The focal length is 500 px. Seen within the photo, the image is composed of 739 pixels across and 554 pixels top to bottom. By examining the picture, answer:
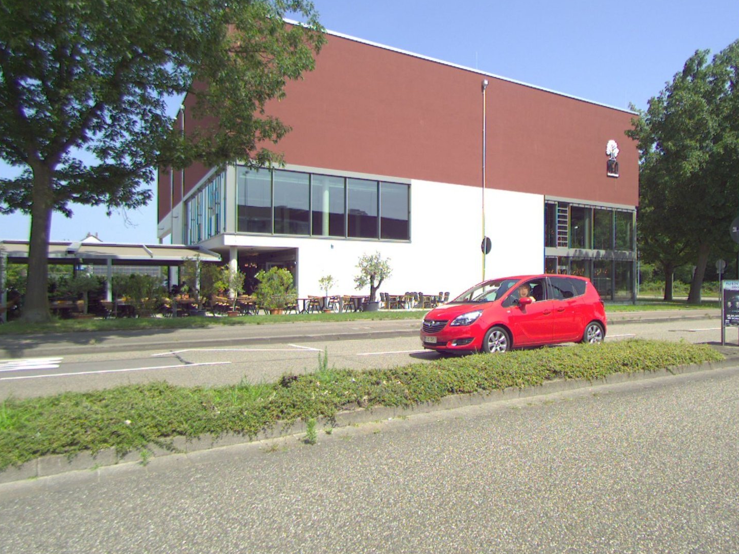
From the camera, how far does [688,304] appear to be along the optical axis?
91.4 ft

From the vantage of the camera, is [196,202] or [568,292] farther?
[196,202]

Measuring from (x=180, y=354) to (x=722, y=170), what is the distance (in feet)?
99.8

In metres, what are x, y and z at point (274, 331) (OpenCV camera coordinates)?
(-2.60, 1.43, 13.96)

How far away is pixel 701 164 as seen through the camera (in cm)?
2733

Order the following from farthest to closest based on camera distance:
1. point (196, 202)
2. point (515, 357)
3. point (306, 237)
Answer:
1. point (196, 202)
2. point (306, 237)
3. point (515, 357)

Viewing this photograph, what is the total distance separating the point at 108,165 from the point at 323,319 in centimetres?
817

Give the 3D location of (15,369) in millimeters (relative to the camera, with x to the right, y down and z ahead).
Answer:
(-5695, 1434, 8355)

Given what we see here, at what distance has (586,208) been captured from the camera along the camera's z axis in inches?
1430

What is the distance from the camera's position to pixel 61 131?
44.6 feet

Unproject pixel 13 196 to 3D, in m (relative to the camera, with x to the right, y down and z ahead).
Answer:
(-10.89, -2.38, 15.84)

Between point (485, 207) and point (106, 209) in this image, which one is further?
point (485, 207)

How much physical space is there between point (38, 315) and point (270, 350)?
27.3 feet

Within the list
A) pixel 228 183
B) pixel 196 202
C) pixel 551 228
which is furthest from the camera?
pixel 551 228

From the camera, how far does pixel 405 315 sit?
18784 millimetres

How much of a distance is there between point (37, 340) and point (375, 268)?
14234mm

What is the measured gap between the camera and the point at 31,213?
14.6 m

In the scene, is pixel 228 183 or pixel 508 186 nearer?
pixel 228 183

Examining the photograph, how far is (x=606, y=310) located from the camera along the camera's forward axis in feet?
34.5

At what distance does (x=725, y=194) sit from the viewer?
28606 millimetres

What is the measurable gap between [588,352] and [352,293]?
20.9 m

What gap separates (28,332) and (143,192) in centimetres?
580

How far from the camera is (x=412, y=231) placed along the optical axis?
2925 centimetres
